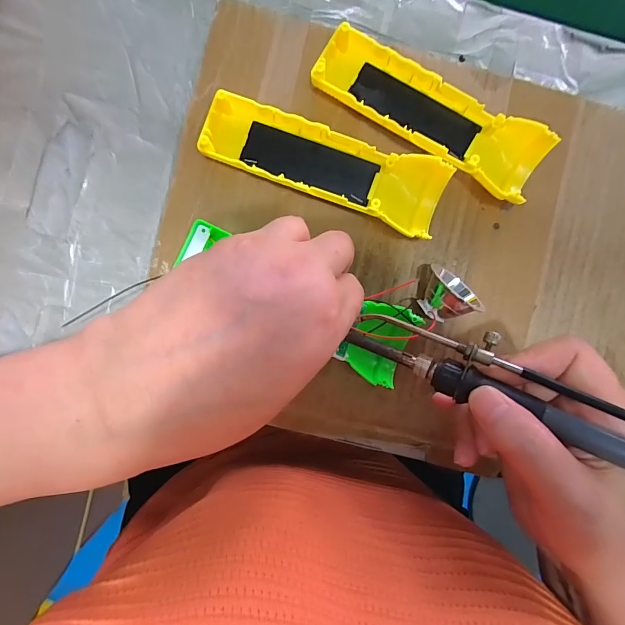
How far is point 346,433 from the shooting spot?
0.874 ft

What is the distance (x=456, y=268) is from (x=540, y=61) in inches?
6.72

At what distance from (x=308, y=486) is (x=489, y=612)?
110 mm

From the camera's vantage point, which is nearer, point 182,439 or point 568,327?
point 182,439

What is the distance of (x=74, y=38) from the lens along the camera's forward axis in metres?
0.257

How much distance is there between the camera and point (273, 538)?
186 mm

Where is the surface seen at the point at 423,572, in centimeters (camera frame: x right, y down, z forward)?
(5.9, 13.8, 19.5)

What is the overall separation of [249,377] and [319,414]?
0.135 metres

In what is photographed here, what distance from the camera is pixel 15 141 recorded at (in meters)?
0.255

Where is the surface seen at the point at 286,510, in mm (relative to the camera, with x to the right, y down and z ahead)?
(-14, 110, 204)

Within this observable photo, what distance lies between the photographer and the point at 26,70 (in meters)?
0.255

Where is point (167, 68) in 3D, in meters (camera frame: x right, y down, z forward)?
(-0.104, -0.175, 0.262)

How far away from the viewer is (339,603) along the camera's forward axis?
0.560 feet

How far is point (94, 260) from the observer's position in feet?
0.846

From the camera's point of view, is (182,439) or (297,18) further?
(297,18)

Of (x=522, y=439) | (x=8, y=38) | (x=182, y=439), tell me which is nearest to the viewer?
(x=182, y=439)

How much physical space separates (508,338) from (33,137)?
1.201 ft

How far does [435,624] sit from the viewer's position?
17.5cm

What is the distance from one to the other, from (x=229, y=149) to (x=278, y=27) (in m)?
0.097

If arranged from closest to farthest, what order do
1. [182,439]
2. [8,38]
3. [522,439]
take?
1. [182,439]
2. [522,439]
3. [8,38]

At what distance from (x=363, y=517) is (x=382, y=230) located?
0.188 metres

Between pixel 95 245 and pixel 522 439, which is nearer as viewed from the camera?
pixel 522 439

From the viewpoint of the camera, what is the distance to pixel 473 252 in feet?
0.871
